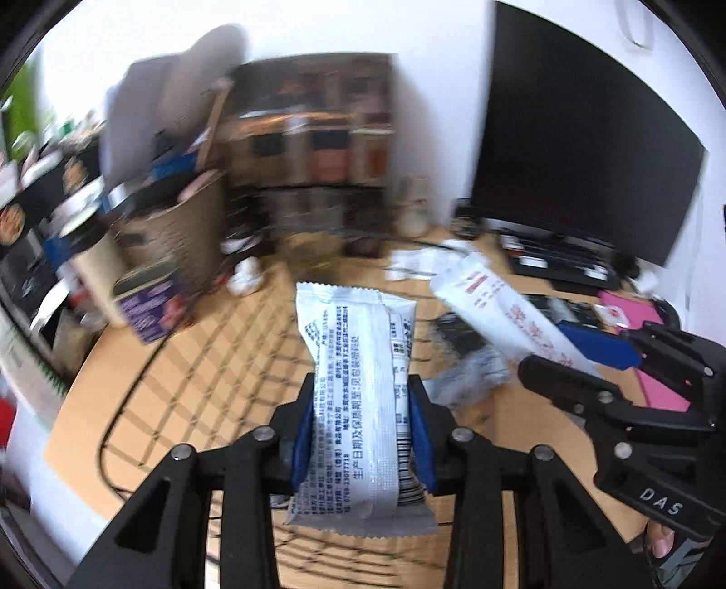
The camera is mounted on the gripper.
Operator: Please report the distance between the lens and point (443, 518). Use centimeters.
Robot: Roughly 17.8 cm.
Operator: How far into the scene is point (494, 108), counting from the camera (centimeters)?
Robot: The camera is 24.8 cm from point (494, 108).
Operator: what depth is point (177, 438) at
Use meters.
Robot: Around 0.216 m.
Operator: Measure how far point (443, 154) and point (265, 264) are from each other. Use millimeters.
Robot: About 372 mm apart.
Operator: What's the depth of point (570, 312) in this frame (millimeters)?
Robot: Around 299 mm.
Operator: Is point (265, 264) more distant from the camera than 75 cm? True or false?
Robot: False
